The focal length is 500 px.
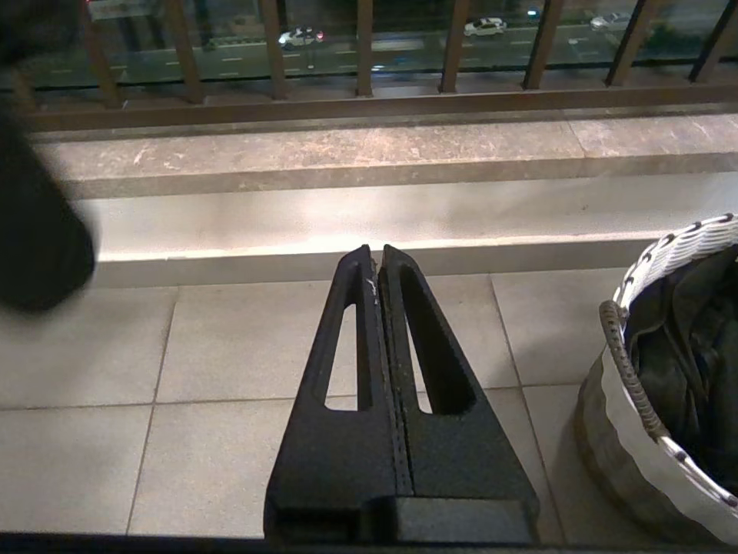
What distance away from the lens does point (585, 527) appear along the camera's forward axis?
2.232 feet

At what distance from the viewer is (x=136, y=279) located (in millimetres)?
889

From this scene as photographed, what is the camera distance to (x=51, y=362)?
0.811 m

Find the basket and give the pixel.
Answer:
(676, 230)

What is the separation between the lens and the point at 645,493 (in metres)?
0.550

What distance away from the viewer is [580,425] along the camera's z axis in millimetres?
728

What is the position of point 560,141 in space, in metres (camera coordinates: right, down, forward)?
(0.284, -0.204, 0.777)

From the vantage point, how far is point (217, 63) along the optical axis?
0.727m

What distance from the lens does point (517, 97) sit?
30.04 inches

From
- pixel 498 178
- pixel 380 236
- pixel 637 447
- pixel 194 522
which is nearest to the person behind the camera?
pixel 637 447

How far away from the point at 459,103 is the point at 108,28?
512 millimetres

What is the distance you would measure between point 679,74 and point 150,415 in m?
0.967

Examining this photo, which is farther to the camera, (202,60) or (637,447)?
(202,60)

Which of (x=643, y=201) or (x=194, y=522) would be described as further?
(x=643, y=201)

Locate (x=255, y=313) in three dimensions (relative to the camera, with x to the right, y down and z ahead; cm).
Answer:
(-20.4, 6.4, 88.4)

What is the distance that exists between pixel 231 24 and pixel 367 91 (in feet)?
0.697

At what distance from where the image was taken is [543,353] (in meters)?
0.853

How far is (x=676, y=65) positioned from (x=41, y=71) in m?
0.963
